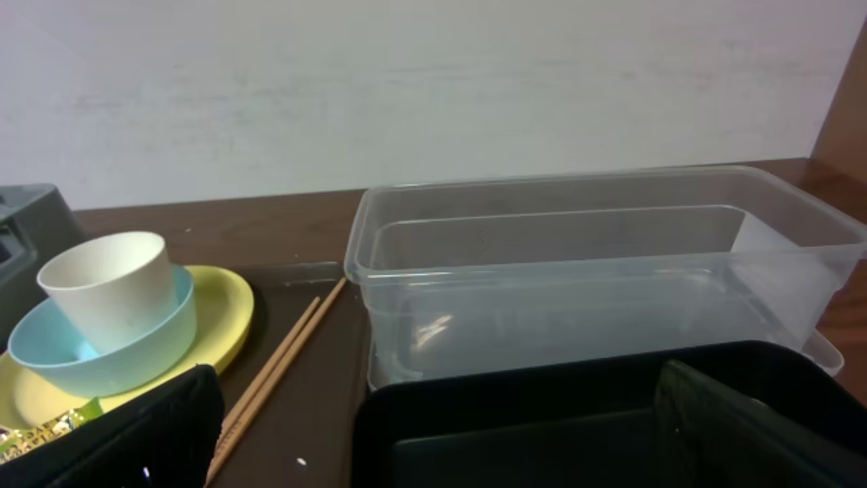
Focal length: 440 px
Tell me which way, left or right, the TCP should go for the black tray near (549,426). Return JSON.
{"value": "right"}
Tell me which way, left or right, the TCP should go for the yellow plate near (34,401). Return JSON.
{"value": "left"}
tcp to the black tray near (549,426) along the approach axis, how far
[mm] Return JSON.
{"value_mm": 125}
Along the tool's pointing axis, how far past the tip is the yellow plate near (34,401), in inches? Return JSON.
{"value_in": 6.4}
